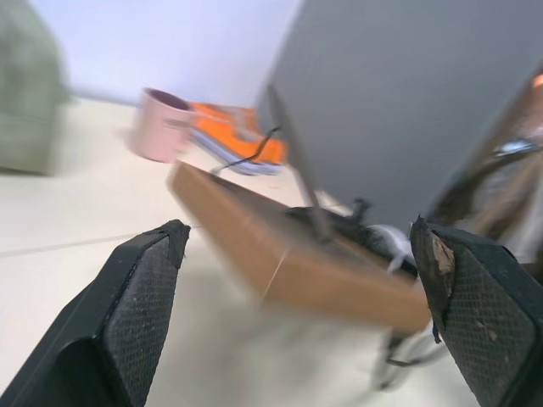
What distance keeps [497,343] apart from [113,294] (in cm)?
7.6

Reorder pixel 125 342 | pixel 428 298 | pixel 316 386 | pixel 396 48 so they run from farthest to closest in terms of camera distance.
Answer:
pixel 396 48 > pixel 316 386 > pixel 428 298 > pixel 125 342

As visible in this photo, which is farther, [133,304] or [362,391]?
[362,391]

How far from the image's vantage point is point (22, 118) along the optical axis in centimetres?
33.0

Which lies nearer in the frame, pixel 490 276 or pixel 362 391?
pixel 490 276

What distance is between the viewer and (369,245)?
277 mm

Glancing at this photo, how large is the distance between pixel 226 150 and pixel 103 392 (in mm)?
583

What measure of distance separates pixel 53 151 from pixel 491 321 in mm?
413

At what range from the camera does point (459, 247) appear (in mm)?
79

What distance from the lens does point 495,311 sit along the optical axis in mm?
67

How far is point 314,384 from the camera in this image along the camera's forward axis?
28.8 cm

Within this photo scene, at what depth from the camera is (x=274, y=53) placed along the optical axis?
2.904 feet

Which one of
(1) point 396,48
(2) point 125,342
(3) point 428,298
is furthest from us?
(1) point 396,48

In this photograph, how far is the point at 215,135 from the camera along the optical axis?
629 millimetres

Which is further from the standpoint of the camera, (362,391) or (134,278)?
(362,391)

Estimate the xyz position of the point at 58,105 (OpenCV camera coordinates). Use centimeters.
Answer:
(-22.4, -10.4, 34.7)

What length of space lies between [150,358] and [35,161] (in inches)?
14.07

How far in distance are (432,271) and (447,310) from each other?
1.1cm

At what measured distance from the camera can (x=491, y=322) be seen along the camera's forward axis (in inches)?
2.66

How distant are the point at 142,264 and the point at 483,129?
3.321 ft

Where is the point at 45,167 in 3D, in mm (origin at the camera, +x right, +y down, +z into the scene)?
(-242, -40, 354)

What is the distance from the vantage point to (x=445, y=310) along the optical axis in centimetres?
8.3

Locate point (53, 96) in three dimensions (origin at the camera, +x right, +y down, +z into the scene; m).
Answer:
(-0.225, -0.112, 0.342)
